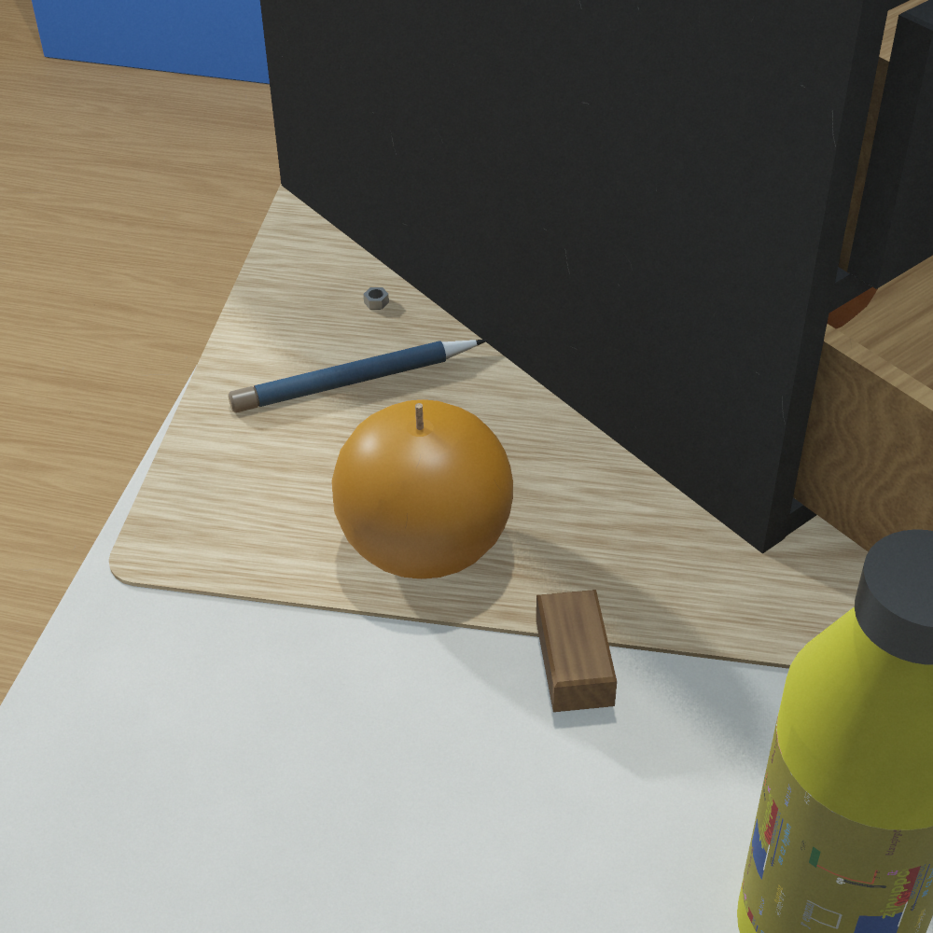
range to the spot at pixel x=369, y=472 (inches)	20.4
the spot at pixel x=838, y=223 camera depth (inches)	18.2
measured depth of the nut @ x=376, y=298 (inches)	26.4
